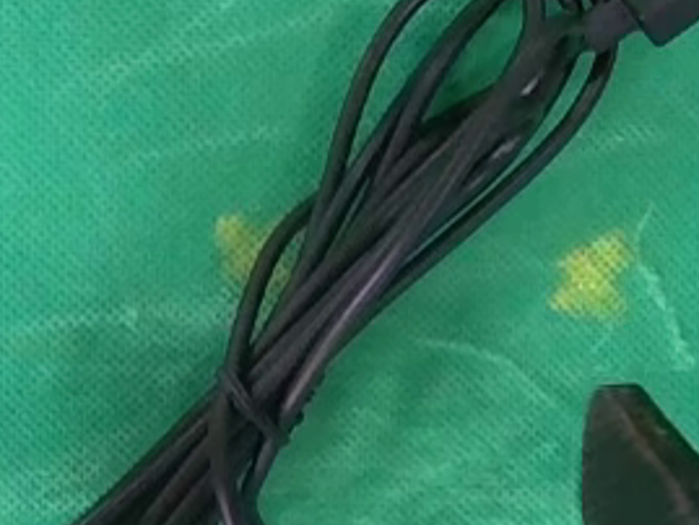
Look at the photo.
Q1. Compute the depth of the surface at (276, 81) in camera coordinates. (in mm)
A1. 178 mm, roughly.

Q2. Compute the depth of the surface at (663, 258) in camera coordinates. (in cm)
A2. It's roughly 19.7 cm from the lens.

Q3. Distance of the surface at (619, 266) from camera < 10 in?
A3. Yes.

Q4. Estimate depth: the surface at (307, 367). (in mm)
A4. Estimated at 173 mm.

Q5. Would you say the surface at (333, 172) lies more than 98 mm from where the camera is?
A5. Yes.

